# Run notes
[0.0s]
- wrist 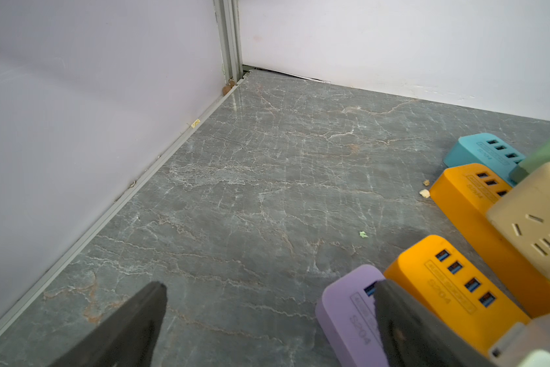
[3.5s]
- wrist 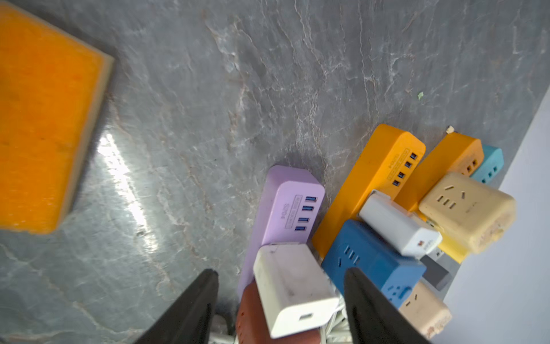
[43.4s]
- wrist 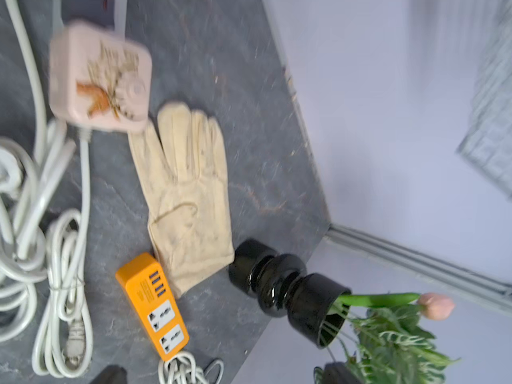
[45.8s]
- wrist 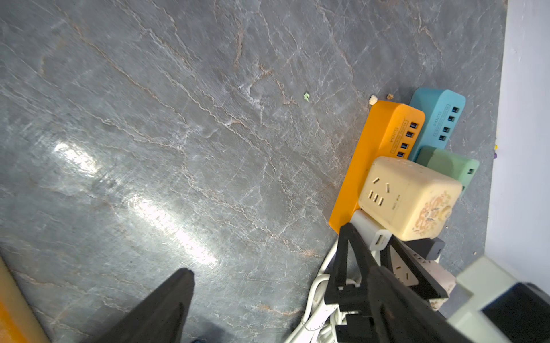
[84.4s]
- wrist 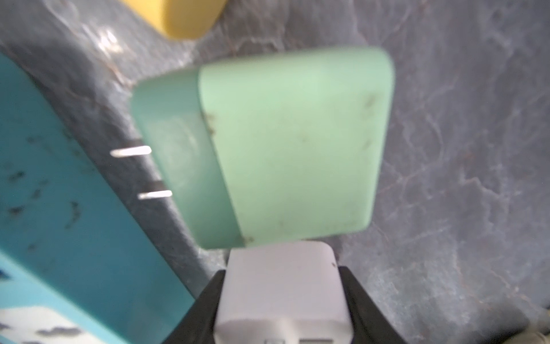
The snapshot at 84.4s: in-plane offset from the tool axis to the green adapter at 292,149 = 0.1in right, then 3.0in up
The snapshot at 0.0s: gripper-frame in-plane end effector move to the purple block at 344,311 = 2.0in right, then 2.1in down
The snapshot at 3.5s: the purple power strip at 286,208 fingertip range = 3.1in
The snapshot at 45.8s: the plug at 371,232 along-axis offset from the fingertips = 3.4in
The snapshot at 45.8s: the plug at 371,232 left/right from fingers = 3.8in right
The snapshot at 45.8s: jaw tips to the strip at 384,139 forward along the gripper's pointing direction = 5.1in
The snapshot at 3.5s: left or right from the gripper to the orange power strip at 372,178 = right
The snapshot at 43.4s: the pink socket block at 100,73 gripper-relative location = 3.2in left, then 3.6in up, then 5.8in forward
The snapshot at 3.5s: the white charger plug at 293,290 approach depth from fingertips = 1.2in
